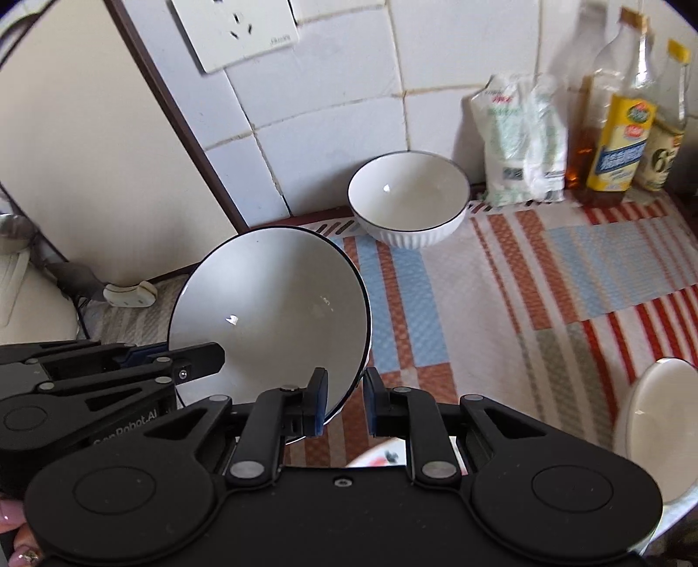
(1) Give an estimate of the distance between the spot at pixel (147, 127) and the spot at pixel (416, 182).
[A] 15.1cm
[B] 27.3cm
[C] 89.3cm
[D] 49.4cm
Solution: B
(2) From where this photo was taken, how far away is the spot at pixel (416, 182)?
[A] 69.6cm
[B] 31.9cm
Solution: B
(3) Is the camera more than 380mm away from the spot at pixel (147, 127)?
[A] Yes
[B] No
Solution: B
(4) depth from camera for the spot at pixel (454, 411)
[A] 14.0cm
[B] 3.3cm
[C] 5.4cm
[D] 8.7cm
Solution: D
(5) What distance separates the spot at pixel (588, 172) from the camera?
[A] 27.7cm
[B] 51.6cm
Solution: A
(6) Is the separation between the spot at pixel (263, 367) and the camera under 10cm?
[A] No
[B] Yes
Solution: A
